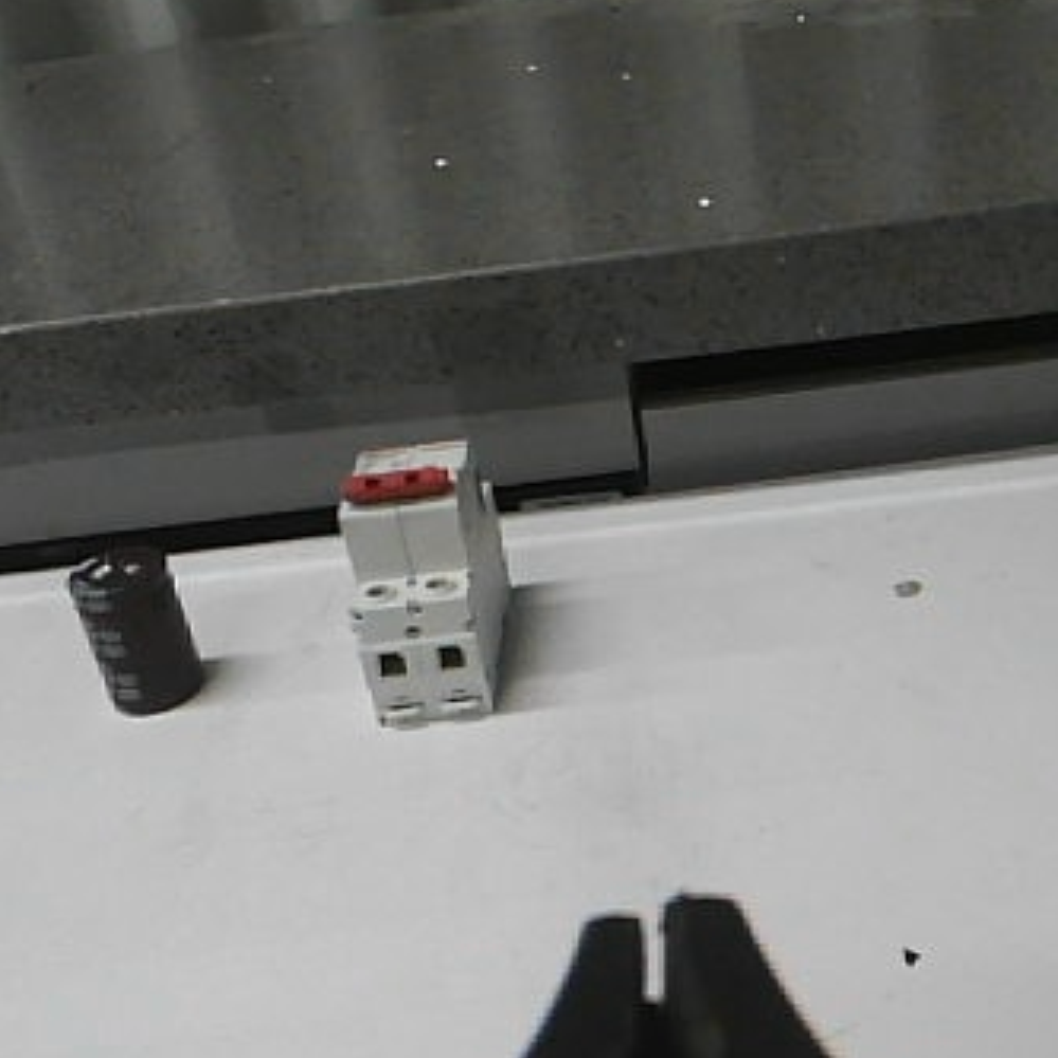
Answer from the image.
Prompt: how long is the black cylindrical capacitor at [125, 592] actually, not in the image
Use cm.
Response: 5.2

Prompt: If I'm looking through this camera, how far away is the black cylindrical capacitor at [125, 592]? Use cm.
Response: 47.8

